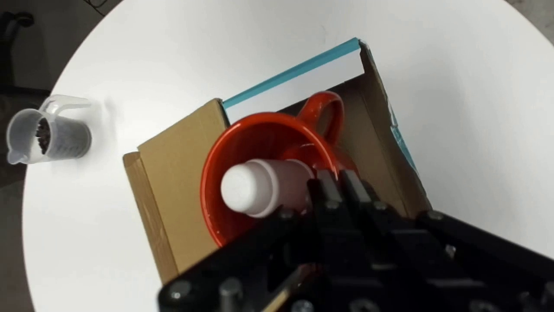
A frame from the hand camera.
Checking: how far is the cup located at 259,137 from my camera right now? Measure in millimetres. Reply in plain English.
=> The cup located at 259,137 has a depth from the camera of 210 mm.
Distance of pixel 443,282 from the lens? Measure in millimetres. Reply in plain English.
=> Seen from the camera, pixel 443,282 lies at a depth of 81 mm.
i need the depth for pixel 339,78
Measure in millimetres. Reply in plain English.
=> From where the picture was taken, pixel 339,78 is about 292 mm away.
